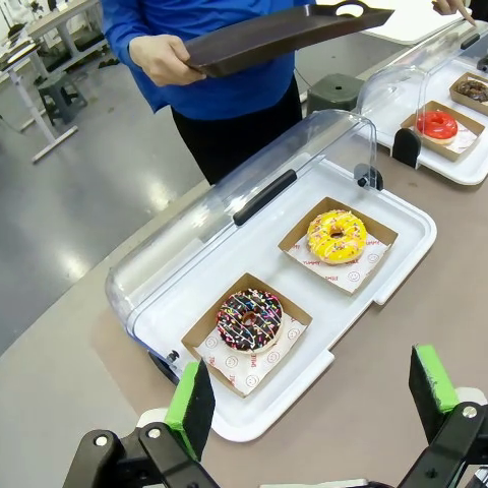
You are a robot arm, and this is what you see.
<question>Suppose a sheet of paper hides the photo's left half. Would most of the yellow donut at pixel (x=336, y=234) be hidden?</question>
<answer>No.</answer>
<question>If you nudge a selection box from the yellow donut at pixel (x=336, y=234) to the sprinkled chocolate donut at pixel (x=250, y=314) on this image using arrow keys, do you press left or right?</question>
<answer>Left.</answer>
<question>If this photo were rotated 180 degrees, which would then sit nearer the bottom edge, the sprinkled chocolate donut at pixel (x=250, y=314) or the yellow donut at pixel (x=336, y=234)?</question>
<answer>The yellow donut.</answer>
